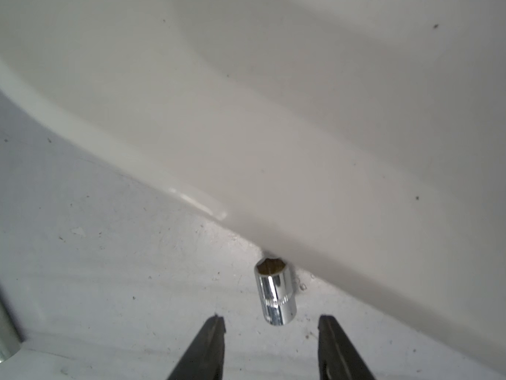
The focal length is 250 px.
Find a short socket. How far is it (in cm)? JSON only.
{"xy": [271, 270], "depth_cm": 11.8}
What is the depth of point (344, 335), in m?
0.08
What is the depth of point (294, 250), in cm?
12.2
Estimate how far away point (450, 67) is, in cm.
8.7
